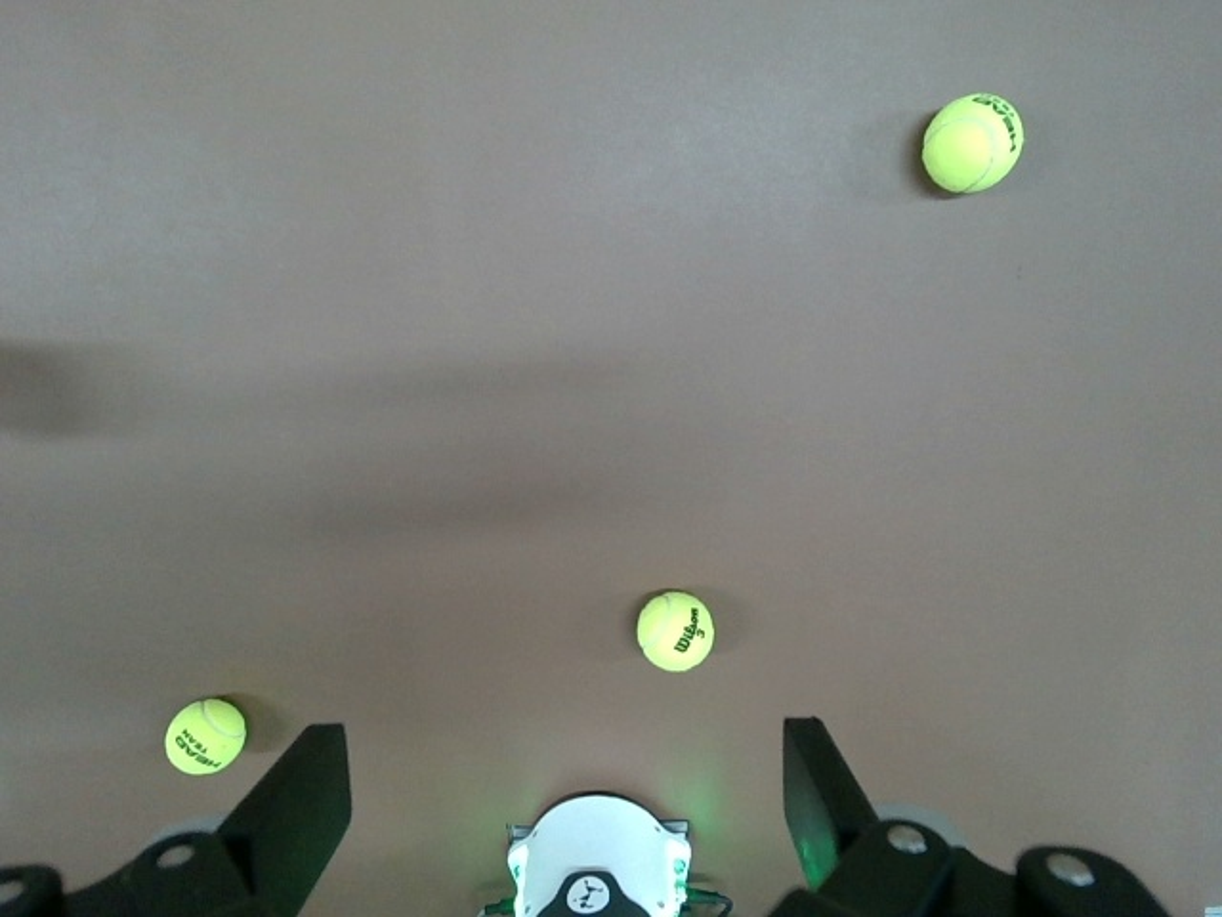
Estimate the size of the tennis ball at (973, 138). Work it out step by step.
Actual size ≈ 6.6 cm
Opposite edges: (973, 94), (973, 191)
Size in the image = 191 - 94 = 97 px
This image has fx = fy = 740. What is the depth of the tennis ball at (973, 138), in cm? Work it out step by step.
Distance from the camera = focal length × actual size / size in the image = 740 × 6.6 / 97 = 50.4 cm
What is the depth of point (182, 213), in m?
0.599
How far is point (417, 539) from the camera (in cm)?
68.0
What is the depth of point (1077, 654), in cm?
70.0
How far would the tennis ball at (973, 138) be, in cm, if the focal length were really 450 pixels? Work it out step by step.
Distance from the camera = focal length × actual size / size in the image = 450 × 6.6 / 97 = 30.6 cm
